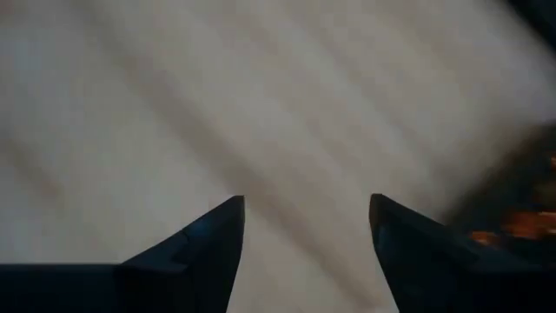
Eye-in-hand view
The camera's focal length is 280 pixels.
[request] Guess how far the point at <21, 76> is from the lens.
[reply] It's about 0.245 m away.
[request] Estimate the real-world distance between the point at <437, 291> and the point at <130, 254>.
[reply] About 0.249 m, straight-line.
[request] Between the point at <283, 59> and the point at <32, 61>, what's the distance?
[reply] It comes to 0.219 m.
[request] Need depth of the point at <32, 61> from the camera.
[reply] 0.244 m, roughly.
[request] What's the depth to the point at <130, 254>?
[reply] I'd estimate 0.244 m.
